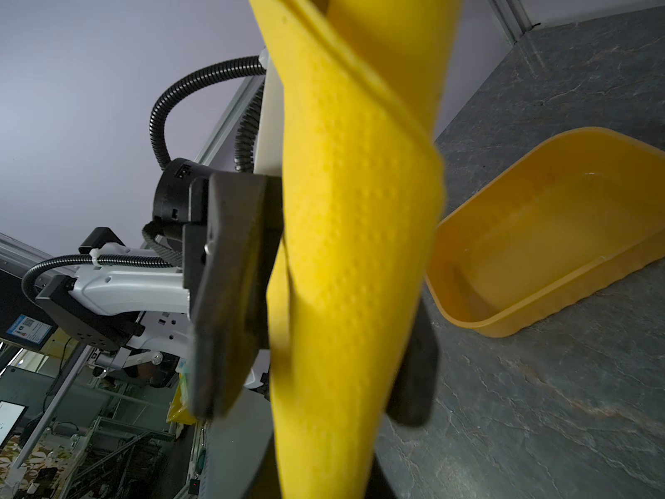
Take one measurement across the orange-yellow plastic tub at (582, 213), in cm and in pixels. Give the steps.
True size ≈ 16.9 cm
Edges: (523, 157), (592, 292)
Size in the image = √((592 − 523)² + (292 − 157)²) = 152 px
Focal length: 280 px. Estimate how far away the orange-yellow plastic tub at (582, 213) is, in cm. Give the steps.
Distance = focal length × true size / size in the image = 280 × 16.9 / 152 = 31.1 cm
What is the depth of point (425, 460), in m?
0.341
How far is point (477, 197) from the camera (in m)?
0.391
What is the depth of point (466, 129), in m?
0.579
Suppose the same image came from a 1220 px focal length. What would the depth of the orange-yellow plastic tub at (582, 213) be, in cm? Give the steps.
Distance = focal length × true size / size in the image = 1220 × 16.9 / 152 = 135.6 cm
